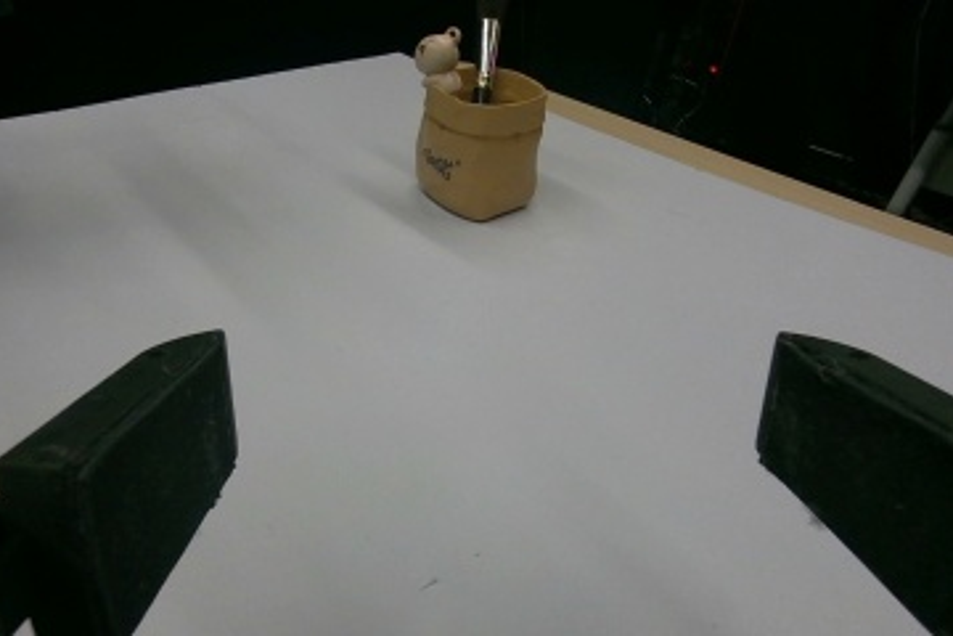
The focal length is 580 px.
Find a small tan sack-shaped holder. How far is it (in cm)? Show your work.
Location: (480, 139)
Opposite edges: (420, 136), (536, 150)
Size in the image = sqrt((536 - 420)**2 + (150 - 136)**2) = 117 px
True size ~ 7.4 cm
Depth = focal length * true size / size in the image = 580 * 7.4 / 117 = 36.7 cm
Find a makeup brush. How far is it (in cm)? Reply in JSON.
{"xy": [491, 27], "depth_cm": 34.8}
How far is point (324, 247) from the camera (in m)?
0.343
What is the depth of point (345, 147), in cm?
46.2
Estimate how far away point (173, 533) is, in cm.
7.3
